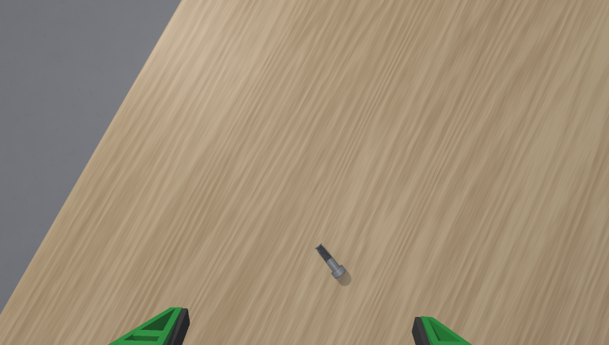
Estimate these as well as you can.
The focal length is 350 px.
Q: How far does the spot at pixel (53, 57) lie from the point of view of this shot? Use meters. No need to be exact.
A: 1.03 m
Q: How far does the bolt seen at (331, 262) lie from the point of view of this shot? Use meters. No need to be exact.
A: 0.23 m
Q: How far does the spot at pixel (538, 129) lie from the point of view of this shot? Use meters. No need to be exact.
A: 0.24 m
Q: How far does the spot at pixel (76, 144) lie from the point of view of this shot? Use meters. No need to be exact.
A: 0.99 m
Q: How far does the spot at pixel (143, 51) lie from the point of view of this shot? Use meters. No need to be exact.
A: 1.01 m
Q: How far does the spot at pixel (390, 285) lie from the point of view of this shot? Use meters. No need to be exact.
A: 0.23 m
